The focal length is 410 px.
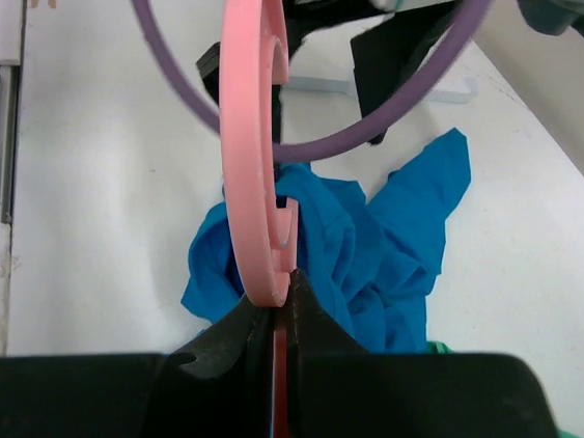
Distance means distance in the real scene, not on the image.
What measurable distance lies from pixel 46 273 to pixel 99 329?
65mm

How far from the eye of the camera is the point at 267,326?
0.094 meters

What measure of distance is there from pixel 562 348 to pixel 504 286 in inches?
3.09

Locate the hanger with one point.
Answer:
(250, 151)

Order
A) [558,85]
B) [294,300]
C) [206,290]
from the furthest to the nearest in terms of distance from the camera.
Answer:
[558,85], [206,290], [294,300]

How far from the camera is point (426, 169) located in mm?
450

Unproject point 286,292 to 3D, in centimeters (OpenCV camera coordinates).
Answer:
(-0.1, 2.1, 11.8)

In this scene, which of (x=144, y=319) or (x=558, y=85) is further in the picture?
(x=558, y=85)

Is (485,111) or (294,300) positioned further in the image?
(485,111)

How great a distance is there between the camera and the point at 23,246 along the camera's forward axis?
33.1 centimetres

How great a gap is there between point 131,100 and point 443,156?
35.5 cm

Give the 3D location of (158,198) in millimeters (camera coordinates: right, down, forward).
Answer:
(-126, -19, 388)

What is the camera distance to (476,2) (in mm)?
130

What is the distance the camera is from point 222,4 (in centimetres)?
60.6

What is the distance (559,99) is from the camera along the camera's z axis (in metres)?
0.641

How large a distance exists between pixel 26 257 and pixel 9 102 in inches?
7.27

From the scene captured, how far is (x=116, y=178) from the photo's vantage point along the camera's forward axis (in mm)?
390

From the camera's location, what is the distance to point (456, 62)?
676mm
